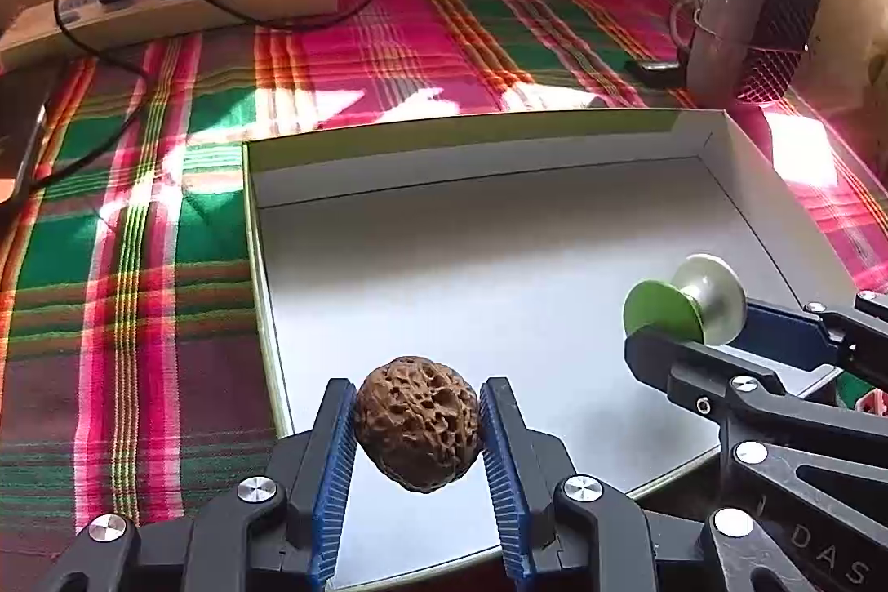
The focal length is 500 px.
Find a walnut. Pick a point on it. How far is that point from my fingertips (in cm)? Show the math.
Where the fingertips would meet: pixel (414, 396), depth ~ 13.1 cm
Walnut: pixel (414, 416), depth ~ 10.0 cm
Ahead = object depth - fingertip depth = 10.0 - 13.1 = -3.1 cm
Right of the fingertips ~ 0.0 cm
Down from the fingertips ~ -0.4 cm
Distance = sqrt(ahead**2 + right**2 + down**2) = sqrt((-3.1)**2 + 0.0**2 + (-0.4)**2) = 3.1 cm
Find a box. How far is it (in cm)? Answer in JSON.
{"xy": [486, 246], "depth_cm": 19.3}
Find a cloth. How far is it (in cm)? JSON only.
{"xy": [78, 371], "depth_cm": 14.4}
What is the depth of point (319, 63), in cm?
26.8
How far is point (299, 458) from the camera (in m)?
0.089
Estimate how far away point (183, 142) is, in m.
0.215
